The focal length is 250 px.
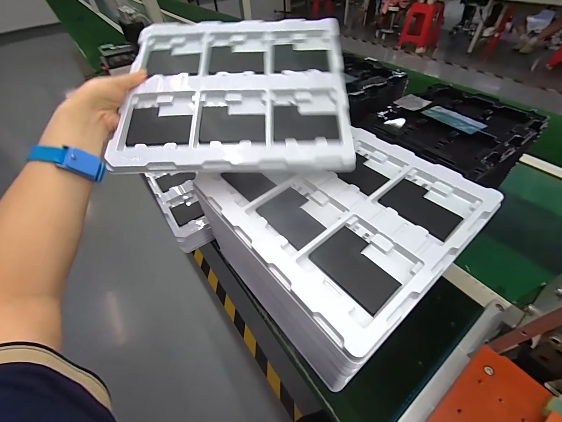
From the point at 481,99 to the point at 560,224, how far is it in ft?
0.98

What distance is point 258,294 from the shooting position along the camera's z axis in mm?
457

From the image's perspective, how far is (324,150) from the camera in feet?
1.06

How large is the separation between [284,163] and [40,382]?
29.1 cm

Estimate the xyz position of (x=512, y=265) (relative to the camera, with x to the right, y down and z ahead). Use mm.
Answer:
(440, 104, 478)

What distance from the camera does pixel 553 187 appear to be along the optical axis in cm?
58.9

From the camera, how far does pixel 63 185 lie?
10.77 inches

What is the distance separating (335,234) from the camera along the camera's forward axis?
306 millimetres

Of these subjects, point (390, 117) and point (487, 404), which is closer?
point (487, 404)

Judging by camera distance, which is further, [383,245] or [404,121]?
[404,121]

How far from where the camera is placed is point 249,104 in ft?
1.19

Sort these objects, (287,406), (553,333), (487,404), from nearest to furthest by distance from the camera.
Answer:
(553,333)
(487,404)
(287,406)

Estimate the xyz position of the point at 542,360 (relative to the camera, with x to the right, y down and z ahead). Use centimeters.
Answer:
(26.5, 15.1, 25.6)

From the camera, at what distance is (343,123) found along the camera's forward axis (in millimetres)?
337

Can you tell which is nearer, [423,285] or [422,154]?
[423,285]

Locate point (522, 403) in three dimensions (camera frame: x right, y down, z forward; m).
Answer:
(0.238, 0.190, 0.249)

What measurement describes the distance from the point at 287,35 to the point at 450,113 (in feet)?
1.09

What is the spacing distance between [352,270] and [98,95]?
373 mm

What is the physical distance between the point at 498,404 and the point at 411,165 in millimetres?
285

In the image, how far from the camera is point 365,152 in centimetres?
40.3

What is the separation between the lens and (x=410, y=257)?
27.5cm

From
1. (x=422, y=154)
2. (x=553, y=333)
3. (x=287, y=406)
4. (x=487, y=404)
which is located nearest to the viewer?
(x=553, y=333)

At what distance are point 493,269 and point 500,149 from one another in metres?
0.22
